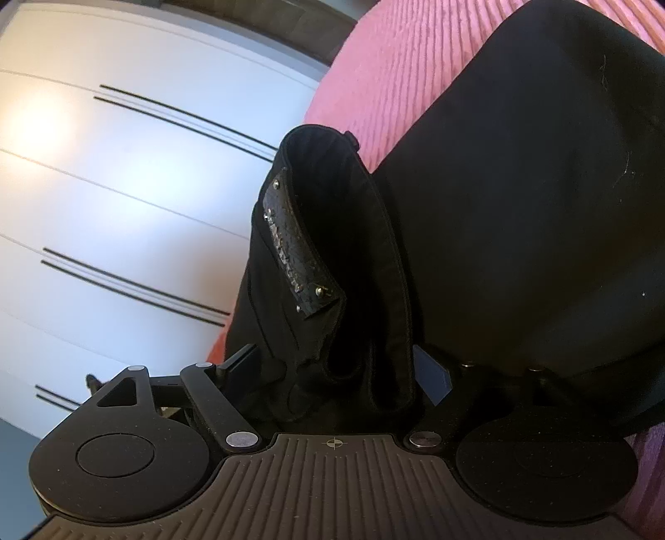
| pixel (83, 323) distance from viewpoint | 4 ft |
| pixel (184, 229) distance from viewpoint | 4 ft |
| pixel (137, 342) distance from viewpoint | 5 ft |
